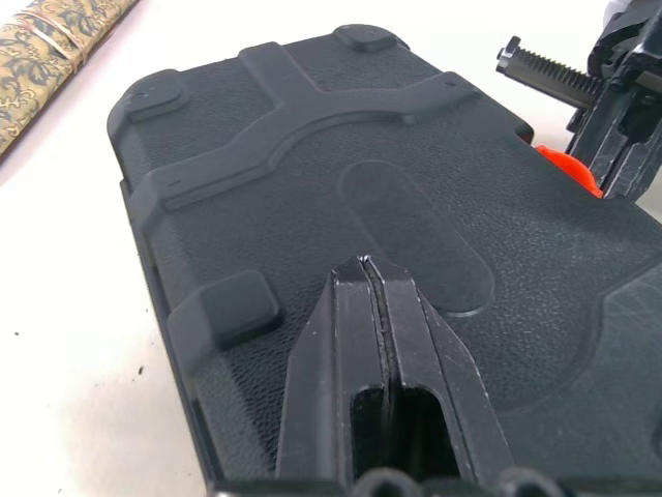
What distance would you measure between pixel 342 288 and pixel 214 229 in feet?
0.180

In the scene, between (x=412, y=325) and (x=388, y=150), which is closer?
(x=412, y=325)

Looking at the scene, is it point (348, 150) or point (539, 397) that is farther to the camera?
point (348, 150)

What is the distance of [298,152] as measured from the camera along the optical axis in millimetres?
137

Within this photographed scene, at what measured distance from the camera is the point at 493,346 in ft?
0.318

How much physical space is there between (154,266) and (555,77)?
0.177 meters

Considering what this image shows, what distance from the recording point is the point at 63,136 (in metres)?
0.238

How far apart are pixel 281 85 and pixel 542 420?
14.2 cm

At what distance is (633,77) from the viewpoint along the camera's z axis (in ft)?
0.501

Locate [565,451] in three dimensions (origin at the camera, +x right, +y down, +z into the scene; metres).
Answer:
(0.048, 0.042, 0.084)

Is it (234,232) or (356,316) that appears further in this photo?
(234,232)

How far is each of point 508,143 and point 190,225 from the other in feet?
0.352

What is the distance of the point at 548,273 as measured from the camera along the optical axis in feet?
0.357

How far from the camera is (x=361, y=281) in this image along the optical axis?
8.5cm

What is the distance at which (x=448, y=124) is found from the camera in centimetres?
14.6

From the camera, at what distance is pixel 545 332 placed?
0.326ft

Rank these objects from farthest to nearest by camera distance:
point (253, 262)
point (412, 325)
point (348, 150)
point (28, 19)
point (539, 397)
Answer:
point (28, 19), point (348, 150), point (253, 262), point (539, 397), point (412, 325)

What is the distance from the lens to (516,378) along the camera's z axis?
0.304 feet

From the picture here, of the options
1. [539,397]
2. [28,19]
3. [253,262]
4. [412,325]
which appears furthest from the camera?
[28,19]

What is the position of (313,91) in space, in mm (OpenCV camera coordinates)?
(-7, -61, 158)

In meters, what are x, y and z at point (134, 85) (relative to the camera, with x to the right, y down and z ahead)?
(-0.079, -0.066, 0.163)

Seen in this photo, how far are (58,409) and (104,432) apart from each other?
0.80 inches

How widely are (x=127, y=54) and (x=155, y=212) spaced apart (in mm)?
237
